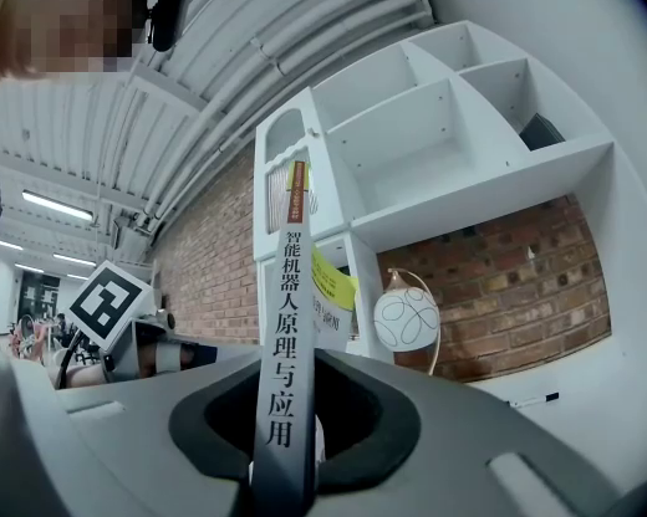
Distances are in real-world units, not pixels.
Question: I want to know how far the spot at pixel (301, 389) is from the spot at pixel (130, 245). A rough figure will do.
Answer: 4.55 m.

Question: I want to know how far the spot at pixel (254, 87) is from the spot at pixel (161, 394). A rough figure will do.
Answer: 1.59 m.

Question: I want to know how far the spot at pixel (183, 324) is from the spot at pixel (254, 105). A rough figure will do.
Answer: 1.98 m.

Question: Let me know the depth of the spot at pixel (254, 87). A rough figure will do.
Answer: 0.96 m.

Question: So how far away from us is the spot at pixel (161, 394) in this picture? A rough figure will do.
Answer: 0.04 m.

